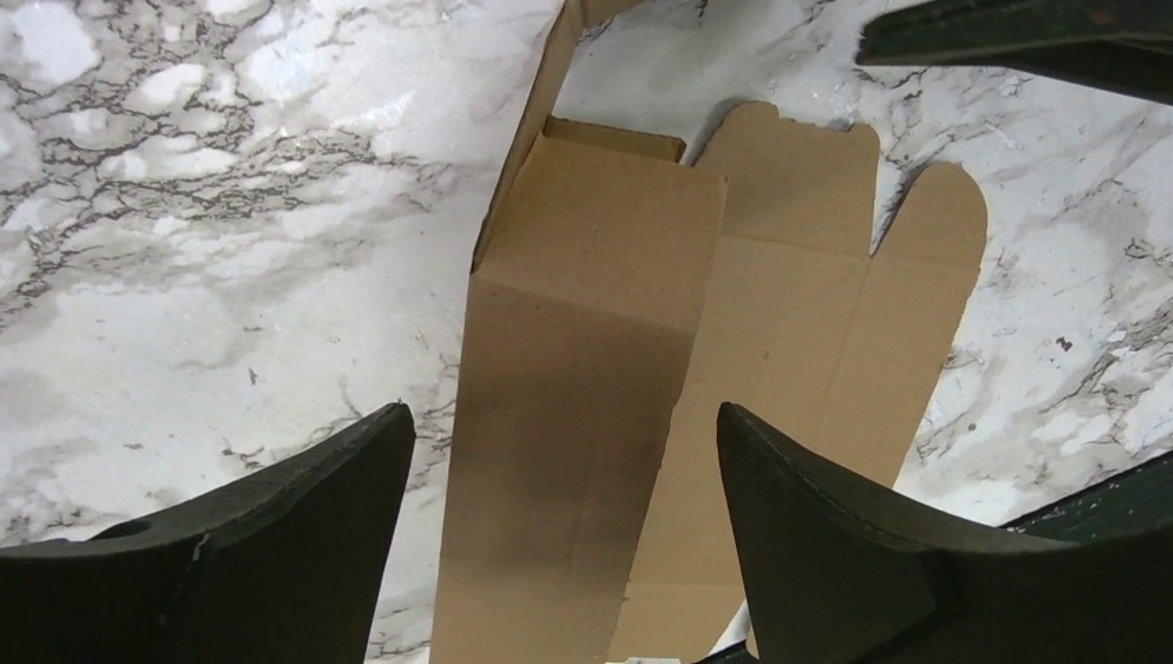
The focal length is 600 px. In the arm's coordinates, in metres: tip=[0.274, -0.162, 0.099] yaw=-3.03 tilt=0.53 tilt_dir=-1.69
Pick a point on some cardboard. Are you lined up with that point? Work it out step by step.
Cardboard: at (829, 321)
Spot straight below the gripper: (562, 414)
Offset right in the image: about 0.118 m
Offset up in the image: about -0.008 m, ignoring height (the point only appears above the landing spot because of the viewpoint)
Image right, in the arm's axes = (cos(yaw), sin(yaw)) = (cos(-3.03), sin(-3.03)) = (-0.994, -0.111)
Image up, in the arm's axes = (-sin(yaw), cos(yaw)) = (0.111, -0.994)
Move = offset right * image right + offset up * image up = 0.118 * (-0.994, -0.111) + (-0.008) * (0.111, -0.994) = (-0.118, -0.005) m
Target = tip + move = (0.274, -0.162) + (-0.118, -0.005) = (0.156, -0.167) m
Distance to move = sqrt((-0.118)^2 + (-0.005)^2) = 0.118 m
Lined up (within 0.02 m)? 0.118 >= 0.02, so no
